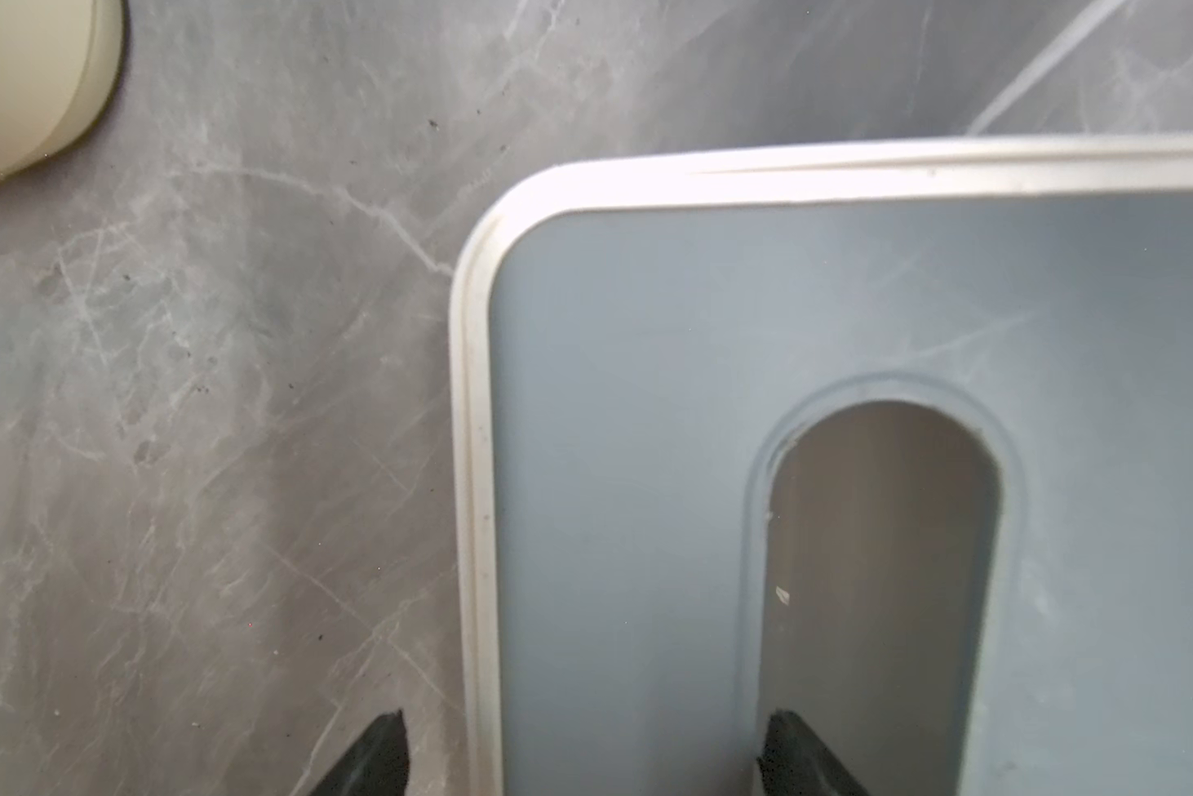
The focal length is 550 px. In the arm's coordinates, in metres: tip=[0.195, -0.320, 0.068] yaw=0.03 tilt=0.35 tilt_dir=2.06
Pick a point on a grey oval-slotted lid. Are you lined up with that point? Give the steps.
Grey oval-slotted lid: pixel (1094, 335)
Where the gripper would land: (621, 602)
Error right in the image ≈ 0.070 m
Error up in the image ≈ 0.065 m
Image right, in the arm's axes = (cos(yaw), sin(yaw)) = (cos(0.03), sin(0.03)) = (1.000, 0.030)
Image up, in the arm's axes = (-sin(yaw), cos(yaw)) = (-0.030, 1.000)
Move = error right · image right + error up · image up = 0.070 · (1.000, 0.030) + 0.065 · (-0.030, 1.000) = (0.068, 0.067) m
Goal = tip + move = (0.195, -0.320) + (0.068, 0.067) = (0.263, -0.253) m
Length of the move = √(0.068² + 0.067²) = 0.095 m
Lined up (within 0.02 m)? 0.095 ≥ 0.02, so no
